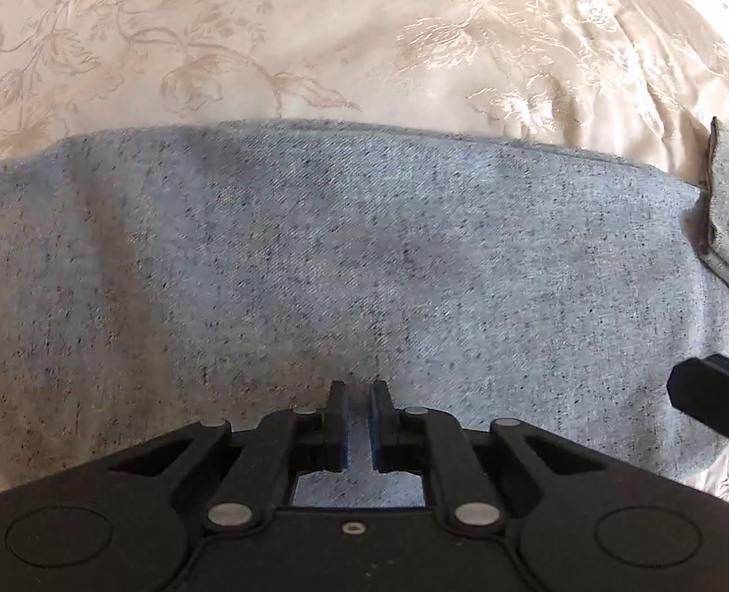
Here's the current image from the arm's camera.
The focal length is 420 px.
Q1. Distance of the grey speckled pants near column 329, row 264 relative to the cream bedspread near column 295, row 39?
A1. ~15.3 cm

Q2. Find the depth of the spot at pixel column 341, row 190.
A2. ~19.4 cm

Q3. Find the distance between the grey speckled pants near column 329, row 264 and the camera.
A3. ~18.6 cm

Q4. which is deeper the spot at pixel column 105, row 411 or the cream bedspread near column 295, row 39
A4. the cream bedspread near column 295, row 39

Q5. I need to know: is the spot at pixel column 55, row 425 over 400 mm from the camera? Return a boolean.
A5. false

